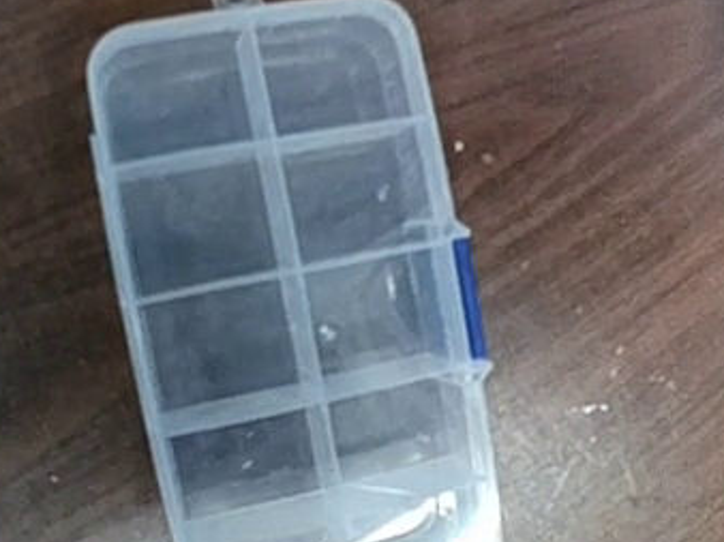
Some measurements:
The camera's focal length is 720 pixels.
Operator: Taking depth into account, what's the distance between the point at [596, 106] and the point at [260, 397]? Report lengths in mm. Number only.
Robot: 109
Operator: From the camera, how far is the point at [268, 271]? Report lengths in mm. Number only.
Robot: 152
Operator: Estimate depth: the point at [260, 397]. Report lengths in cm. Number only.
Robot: 15.1
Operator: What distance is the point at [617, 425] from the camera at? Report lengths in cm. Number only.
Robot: 17.8
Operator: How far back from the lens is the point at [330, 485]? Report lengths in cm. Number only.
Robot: 14.8
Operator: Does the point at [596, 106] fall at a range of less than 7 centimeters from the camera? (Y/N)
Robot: N
